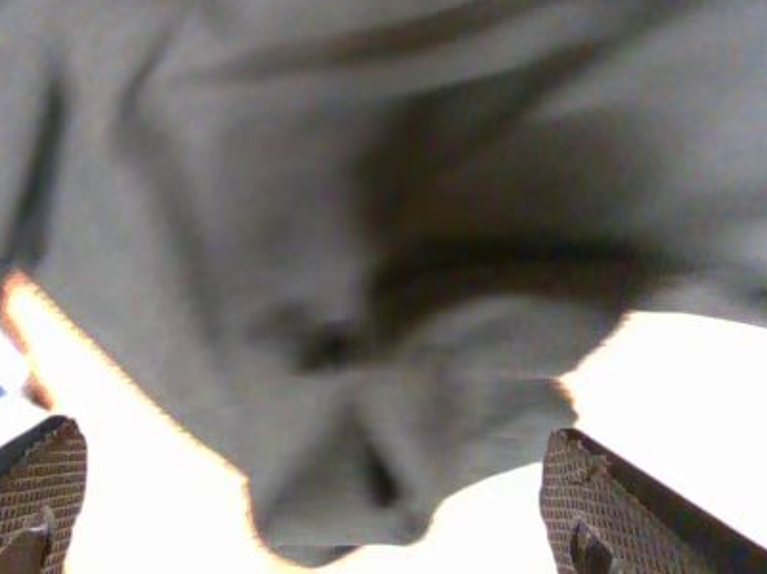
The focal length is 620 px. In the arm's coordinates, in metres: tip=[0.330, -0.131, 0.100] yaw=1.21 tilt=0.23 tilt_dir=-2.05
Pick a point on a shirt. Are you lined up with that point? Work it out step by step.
Shirt: pixel (335, 173)
Where the gripper would land: (397, 201)
Gap right in the picture ≈ -0.020 m
Gap up in the picture ≈ 0.007 m
Picture right, in the arm's axes = (cos(yaw), sin(yaw)) = (cos(1.21), sin(1.21)) = (0.353, 0.936)
Picture up, in the arm's axes = (-sin(yaw), cos(yaw)) = (-0.936, 0.353)
Move = gap right × picture right + gap up × picture up = -0.020 × (0.353, 0.936) + 0.007 × (-0.936, 0.353) = (-0.014, -0.016) m
Goal = tip + move = (0.330, -0.131) + (-0.014, -0.016) = (0.316, -0.147) m
Distance to move = √((-0.014)² + (-0.016)²) = 0.021 m
Lined up (within 0.02 m)? 0.021 ≥ 0.02, so no
